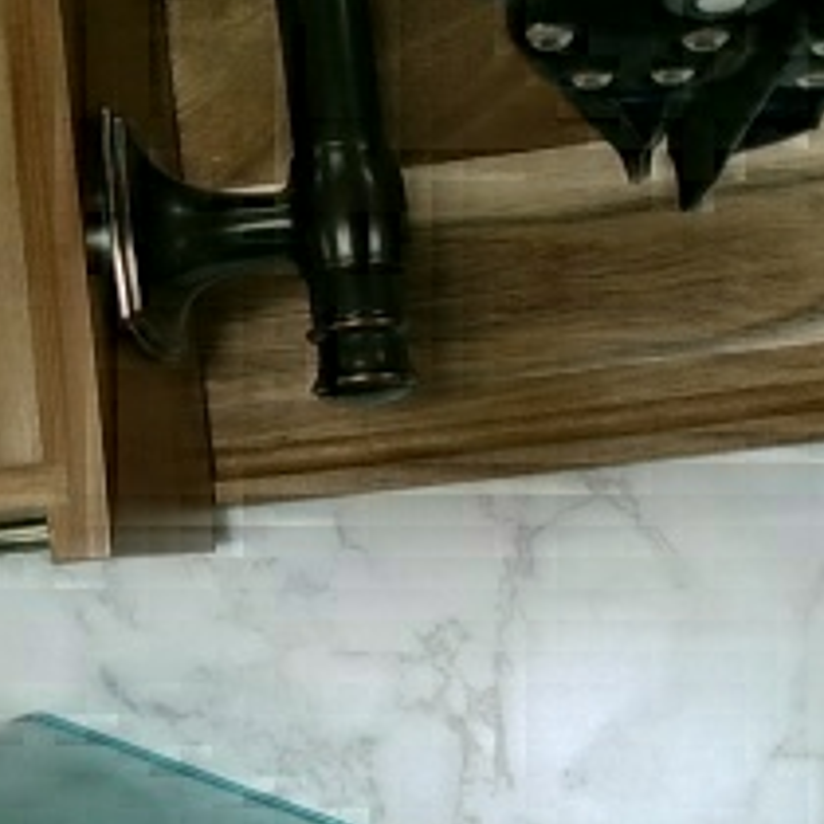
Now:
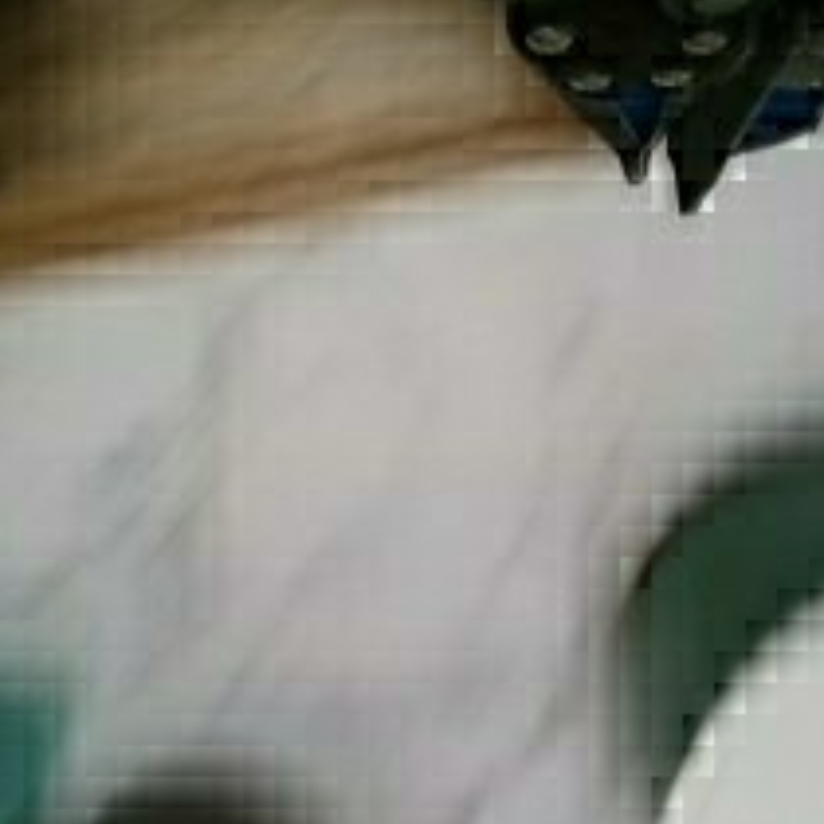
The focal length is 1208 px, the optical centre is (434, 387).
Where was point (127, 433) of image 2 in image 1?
[439, 625]
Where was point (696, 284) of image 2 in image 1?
out of view
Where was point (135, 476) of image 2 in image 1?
[441, 665]
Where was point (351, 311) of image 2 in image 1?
[637, 531]
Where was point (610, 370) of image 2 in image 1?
out of view
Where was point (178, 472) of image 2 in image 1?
[479, 664]
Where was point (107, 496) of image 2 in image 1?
[416, 681]
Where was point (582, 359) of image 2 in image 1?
out of view
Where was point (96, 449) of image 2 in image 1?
[411, 638]
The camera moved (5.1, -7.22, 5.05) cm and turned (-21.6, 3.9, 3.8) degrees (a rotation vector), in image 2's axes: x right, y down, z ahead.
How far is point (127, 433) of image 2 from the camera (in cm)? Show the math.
In image 1: (439, 625)
Lens distortion: small
With the camera's turn undone = (439, 625) rotated by (21.6, -3.9, -3.8) degrees = (356, 166)
Disparity in y = 166 - 433 = -267 px
Pixels from centre = 166 - 387 = -221 px
Depth = (focal length * move down - pixels from centre * move ahead) / disparity = (1208 * (-7.22) - (-221) * 5.05) / (-267) = (-8721.76 - (-1116.05)) / (-267) = -7605.71 / (-267) = 28.5 cm
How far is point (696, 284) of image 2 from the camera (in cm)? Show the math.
In image 1: out of view, so can't triangulate
Depth by eye ~ 27.7 cm
